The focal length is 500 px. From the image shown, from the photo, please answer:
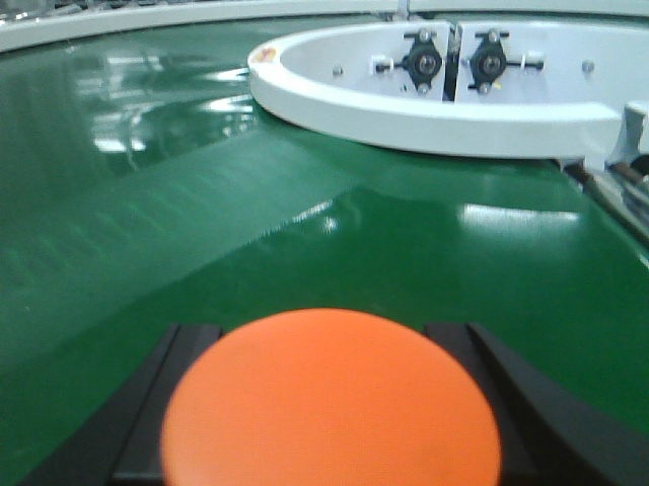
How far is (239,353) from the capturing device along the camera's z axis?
0.278 ft

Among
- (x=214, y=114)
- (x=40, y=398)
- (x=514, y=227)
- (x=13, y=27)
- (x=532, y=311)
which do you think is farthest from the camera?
(x=13, y=27)

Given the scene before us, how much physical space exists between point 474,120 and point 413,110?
4.9cm

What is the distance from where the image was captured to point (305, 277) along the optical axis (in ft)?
0.868

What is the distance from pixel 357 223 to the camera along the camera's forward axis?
12.44 inches

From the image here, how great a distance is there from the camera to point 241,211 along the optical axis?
33.1cm

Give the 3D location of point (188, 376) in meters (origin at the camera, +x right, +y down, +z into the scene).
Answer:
(-0.022, 0.024, 0.082)

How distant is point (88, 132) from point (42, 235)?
0.199 metres

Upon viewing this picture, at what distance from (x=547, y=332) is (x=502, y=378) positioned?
150mm

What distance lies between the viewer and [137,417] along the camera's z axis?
0.085m

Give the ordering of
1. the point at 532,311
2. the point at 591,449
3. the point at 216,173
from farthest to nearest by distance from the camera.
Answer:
the point at 216,173
the point at 532,311
the point at 591,449

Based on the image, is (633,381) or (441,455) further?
(633,381)

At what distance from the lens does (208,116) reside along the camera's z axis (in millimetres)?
510

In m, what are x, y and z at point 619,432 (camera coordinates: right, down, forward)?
(0.043, 0.030, 0.073)

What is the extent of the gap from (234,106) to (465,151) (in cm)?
26.4

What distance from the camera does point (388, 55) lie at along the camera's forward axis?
820mm

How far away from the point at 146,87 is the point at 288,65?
0.177 meters

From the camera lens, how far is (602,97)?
781 millimetres

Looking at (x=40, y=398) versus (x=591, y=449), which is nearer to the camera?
(x=591, y=449)

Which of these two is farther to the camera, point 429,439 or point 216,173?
point 216,173

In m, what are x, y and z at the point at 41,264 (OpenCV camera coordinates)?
(-0.156, 0.021, 0.279)

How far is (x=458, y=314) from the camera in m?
0.237

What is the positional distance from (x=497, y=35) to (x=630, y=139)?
499mm
